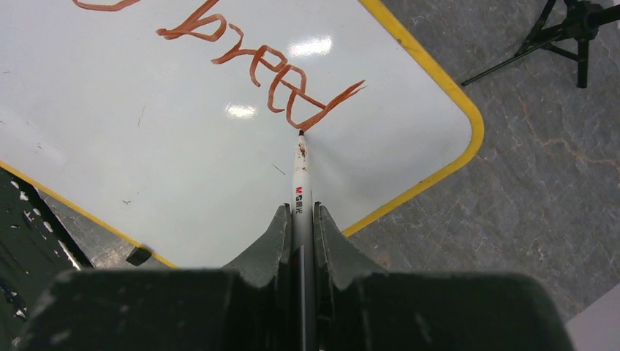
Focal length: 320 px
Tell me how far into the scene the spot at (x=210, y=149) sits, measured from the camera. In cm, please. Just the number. 20.4
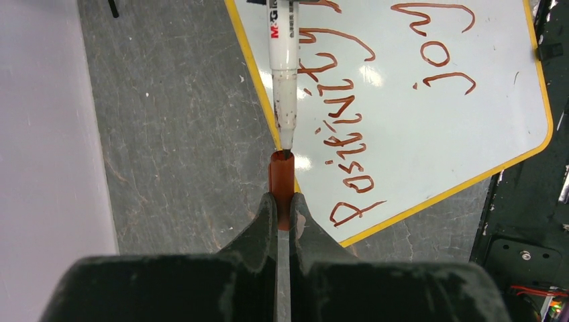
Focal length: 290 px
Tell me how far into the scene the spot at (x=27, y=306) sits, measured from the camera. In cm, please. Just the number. 56.1
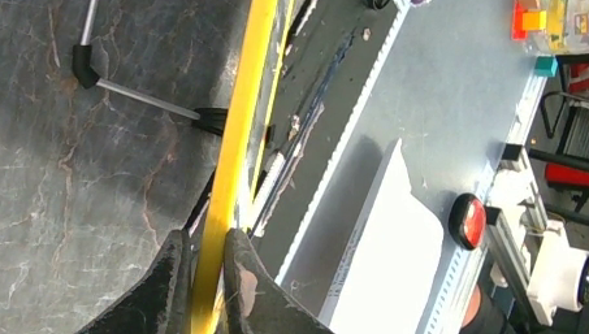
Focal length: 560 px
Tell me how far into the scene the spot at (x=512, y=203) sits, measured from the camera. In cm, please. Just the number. 90.3
